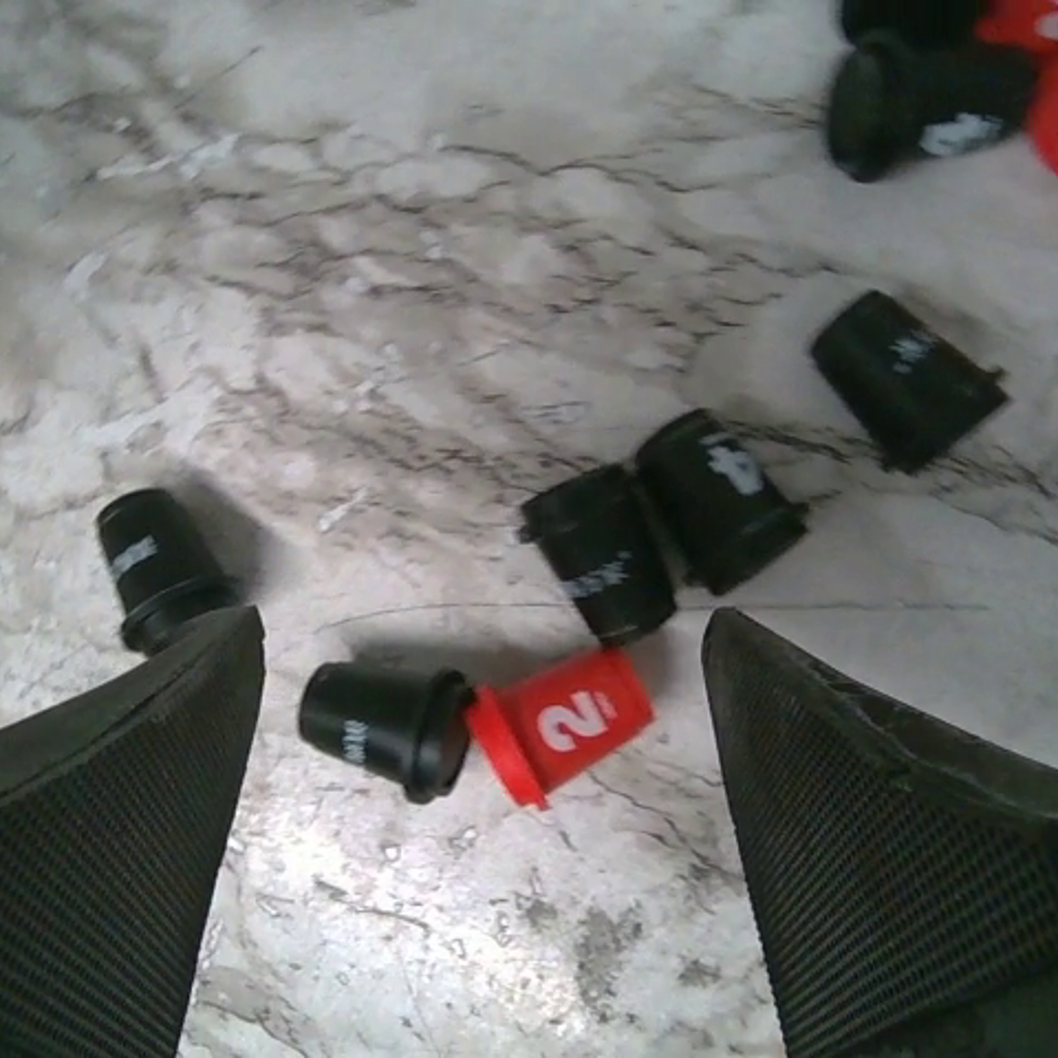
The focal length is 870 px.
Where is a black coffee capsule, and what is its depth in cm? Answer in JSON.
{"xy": [900, 375], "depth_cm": 21.0}
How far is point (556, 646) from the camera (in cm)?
24.9
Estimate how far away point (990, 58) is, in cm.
21.2
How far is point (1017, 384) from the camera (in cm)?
23.3
